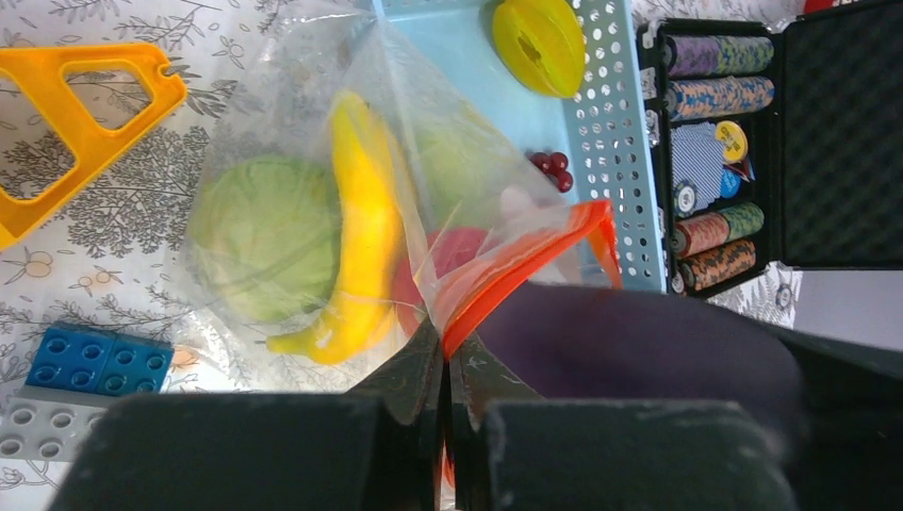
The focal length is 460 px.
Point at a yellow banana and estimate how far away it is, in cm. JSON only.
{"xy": [356, 316], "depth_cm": 26.5}
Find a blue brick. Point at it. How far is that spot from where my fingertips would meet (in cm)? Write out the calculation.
Where the fingertips would meet: pixel (447, 318), depth: about 14.9 cm
Blue brick: pixel (74, 350), depth: about 25.5 cm
Ahead = object depth - fingertip depth = 25.5 - 14.9 = 10.6 cm
Right of the fingertips: about -21.2 cm
Down from the fingertips: about 3.2 cm
Straight-line distance = sqrt(ahead^2 + right^2 + down^2) = sqrt(10.6^2 + (-21.2)^2 + 3.2^2) = 23.9 cm
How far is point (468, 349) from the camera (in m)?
0.107
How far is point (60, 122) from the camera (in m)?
0.236
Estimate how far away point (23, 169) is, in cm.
25.2
